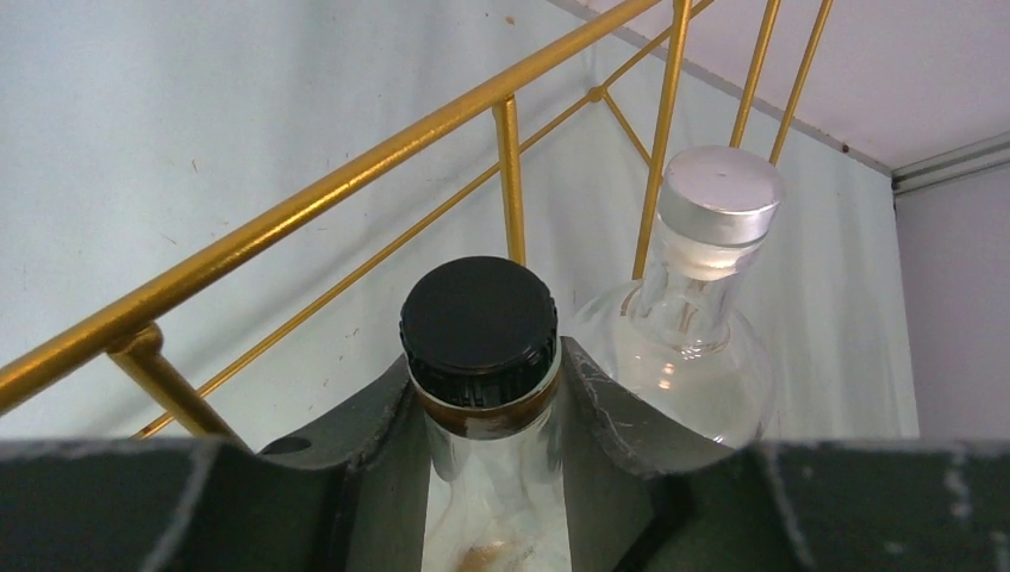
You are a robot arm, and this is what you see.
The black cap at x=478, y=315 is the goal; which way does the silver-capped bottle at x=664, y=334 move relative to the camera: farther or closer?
closer
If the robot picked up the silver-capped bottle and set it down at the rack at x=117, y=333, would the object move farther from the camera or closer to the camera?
closer
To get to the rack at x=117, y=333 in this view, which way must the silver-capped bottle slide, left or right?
left
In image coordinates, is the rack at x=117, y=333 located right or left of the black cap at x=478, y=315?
left
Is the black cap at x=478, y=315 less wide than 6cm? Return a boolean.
true
